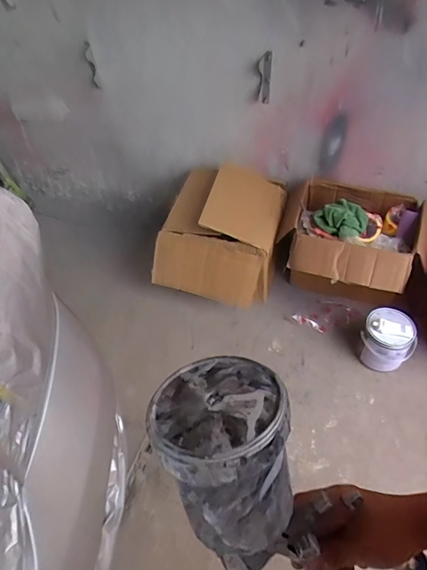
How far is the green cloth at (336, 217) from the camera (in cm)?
143.8
